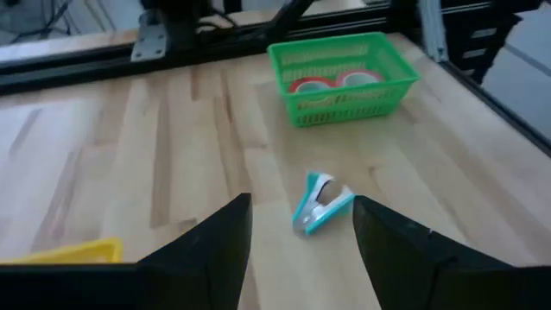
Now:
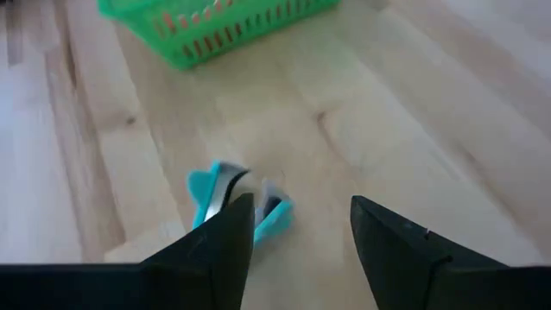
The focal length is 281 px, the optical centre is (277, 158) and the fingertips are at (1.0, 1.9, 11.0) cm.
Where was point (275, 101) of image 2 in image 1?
[347, 155]
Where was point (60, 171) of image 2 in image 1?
[219, 162]
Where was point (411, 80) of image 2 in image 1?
[425, 164]
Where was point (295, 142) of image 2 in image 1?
[355, 178]
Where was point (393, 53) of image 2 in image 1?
[417, 148]
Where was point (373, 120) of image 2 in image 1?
[400, 177]
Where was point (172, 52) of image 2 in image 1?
[297, 117]
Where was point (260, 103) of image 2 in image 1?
[338, 154]
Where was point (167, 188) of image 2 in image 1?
[281, 184]
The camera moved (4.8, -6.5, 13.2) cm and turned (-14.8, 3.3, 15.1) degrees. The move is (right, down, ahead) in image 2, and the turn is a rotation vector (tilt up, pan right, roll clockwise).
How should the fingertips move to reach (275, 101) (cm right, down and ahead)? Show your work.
Same point in image 1: (347, 155)
Lens distortion: small
Corrected for the turn = (347, 155) rotated by (14.8, -3.3, -15.1) degrees = (320, 65)
Shift in x = 320 − 275 = 45 px
Pixels from centre = 320 − 277 = 43 px
Depth = (focal length × move right − pixels from centre × move ahead) / shift = (281 × 4.8 − 43 × 13.2) / 45 = (1348.8 − 567.6) / 45 = 781.2 / 45 = 17.4 cm
Right of the camera = (x − centre x) × depth / focal length = (275 − 277) × 17.4 / 281 = -0.1 cm
Down from the camera = (y − centre y) × depth / focal length = (101 − 158) × 17.4 / 281 = -3.5 cm
Offset = (right, down, depth) − fingertips = (-0.1, -3.5, 17.4) − (1.0, 1.9, 11.0) = (-1.1, -5.4, 6.4) cm
If I closed now, would that point be between the fingertips? no
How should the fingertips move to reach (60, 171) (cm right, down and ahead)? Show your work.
Same point in image 1: (219, 162)
Lens distortion: small
Corrected for the turn = (219, 162) rotated by (14.8, -3.3, -15.1) degrees = (194, 106)
Shift in x = 194 − 60 = 134 px
Pixels from centre = 194 − 277 = -83 px
Depth = (focal length × move right − pixels from centre × move ahead) / shift = (281 × 4.8 − (-83) × 13.2) / 134 = (1348.8 − (-1095.6)) / 134 = 2444.4 / 134 = 18.2 cm
Right of the camera ≈ -14.3 cm
Down from the camera ≈ 0.9 cm
Offset = (right, down, depth) − fingertips = (-14.3, 0.9, 18.2) − (1.0, 1.9, 11.0) = (-15.3, -1.0, 7.2) cm
If I closed now, would that point be between the fingertips? no
